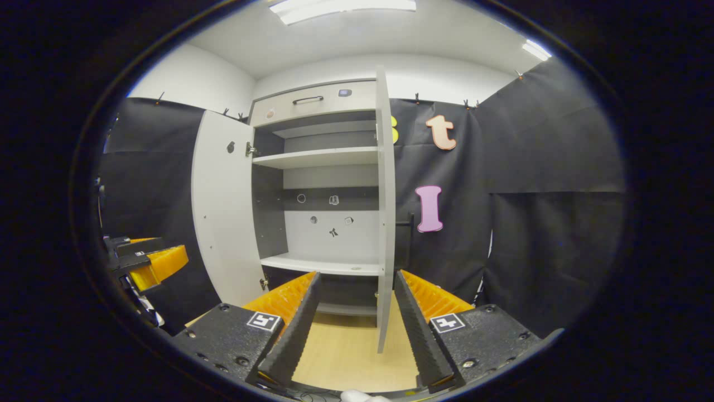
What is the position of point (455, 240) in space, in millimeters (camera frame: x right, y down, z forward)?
(647, 264, 1043)

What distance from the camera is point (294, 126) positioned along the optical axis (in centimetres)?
64.1

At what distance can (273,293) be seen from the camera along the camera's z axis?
10.0 cm

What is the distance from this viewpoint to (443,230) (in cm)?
105.5

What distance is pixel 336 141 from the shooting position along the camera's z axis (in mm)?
823

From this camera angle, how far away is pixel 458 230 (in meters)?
1.039

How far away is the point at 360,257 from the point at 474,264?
0.858 meters

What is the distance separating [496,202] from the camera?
91.7cm

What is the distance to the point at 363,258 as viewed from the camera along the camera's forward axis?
33.09 inches

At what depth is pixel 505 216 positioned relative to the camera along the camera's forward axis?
0.845m

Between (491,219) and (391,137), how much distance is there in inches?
45.46

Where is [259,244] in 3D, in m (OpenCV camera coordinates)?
(-0.415, 0.188, 0.652)

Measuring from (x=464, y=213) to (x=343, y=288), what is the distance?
907 mm

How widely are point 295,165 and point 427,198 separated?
30.88 inches

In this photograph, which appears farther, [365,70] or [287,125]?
[365,70]

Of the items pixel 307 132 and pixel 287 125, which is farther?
pixel 307 132

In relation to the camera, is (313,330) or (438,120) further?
(438,120)

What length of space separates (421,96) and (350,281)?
1.530m

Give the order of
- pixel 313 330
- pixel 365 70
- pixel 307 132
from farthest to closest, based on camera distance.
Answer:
pixel 365 70
pixel 307 132
pixel 313 330

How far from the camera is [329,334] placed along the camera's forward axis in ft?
1.859

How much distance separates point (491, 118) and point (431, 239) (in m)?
1.055

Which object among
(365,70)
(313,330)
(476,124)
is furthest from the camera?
(365,70)

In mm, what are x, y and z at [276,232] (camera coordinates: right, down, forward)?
(-403, 153, 816)
